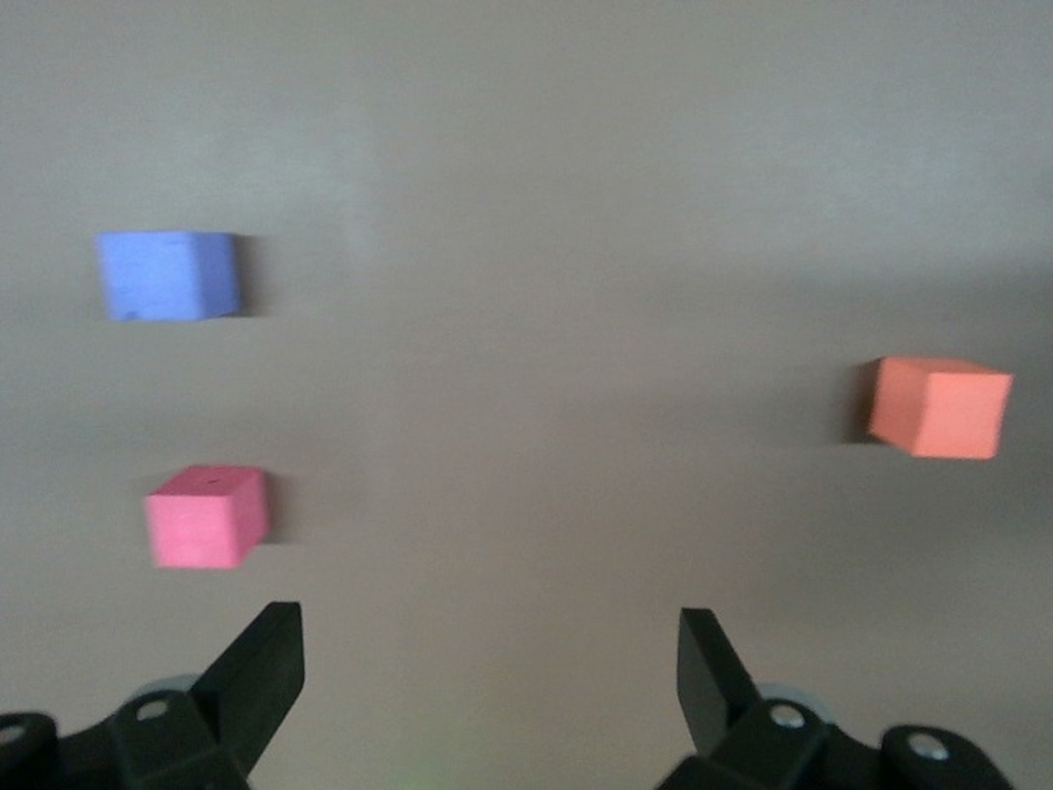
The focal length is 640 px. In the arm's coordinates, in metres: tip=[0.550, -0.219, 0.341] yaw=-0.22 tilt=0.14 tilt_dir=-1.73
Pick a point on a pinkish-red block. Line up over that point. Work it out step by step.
Pinkish-red block: pixel (206, 515)
Going straight down, the gripper lands at: (514, 382)
Gap right in the picture ≈ -0.229 m
Gap up in the picture ≈ -0.086 m
Picture right, in the arm's axes = (cos(yaw), sin(yaw)) = (cos(-0.22), sin(-0.22)) = (0.976, -0.218)
Picture up, in the arm's axes = (-sin(yaw), cos(yaw)) = (0.218, 0.976)
Move = gap right * picture right + gap up * picture up = -0.229 * (0.976, -0.218) + (-0.086) * (0.218, 0.976) = (-0.242, -0.034) m
Target = tip + move = (0.550, -0.219) + (-0.242, -0.034) = (0.308, -0.253) m
Length of the move = sqrt((-0.242)^2 + (-0.034)^2) = 0.244 m
Already lined up (within 0.02 m)? 0.244 >= 0.02, so no
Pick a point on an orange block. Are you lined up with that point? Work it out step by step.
Orange block: pixel (940, 407)
Going straight down, the gripper lands at: (514, 382)
Gap right in the picture ≈ 0.302 m
Gap up in the picture ≈ -0.011 m
Picture right, in the arm's axes = (cos(yaw), sin(yaw)) = (cos(-0.22), sin(-0.22)) = (0.976, -0.218)
Picture up, in the arm's axes = (-sin(yaw), cos(yaw)) = (0.218, 0.976)
Move = gap right * picture right + gap up * picture up = 0.302 * (0.976, -0.218) + (-0.011) * (0.218, 0.976) = (0.292, -0.077) m
Target = tip + move = (0.550, -0.219) + (0.292, -0.077) = (0.842, -0.296) m
Length of the move = sqrt(0.292^2 + (-0.077)^2) = 0.302 m
Lined up (within 0.02 m)? 0.302 >= 0.02, so no
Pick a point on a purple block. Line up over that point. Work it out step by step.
Purple block: pixel (168, 275)
Going straight down, the gripper lands at: (514, 382)
Gap right in the picture ≈ -0.229 m
Gap up in the picture ≈ 0.088 m
Picture right, in the arm's axes = (cos(yaw), sin(yaw)) = (cos(-0.22), sin(-0.22)) = (0.976, -0.218)
Picture up, in the arm's axes = (-sin(yaw), cos(yaw)) = (0.218, 0.976)
Move = gap right * picture right + gap up * picture up = -0.229 * (0.976, -0.218) + 0.088 * (0.218, 0.976) = (-0.204, 0.136) m
Target = tip + move = (0.550, -0.219) + (-0.204, 0.136) = (0.346, -0.083) m
Length of the move = sqrt((-0.204)^2 + 0.136^2) = 0.245 m
Already lined up (within 0.02 m)? 0.245 >= 0.02, so no
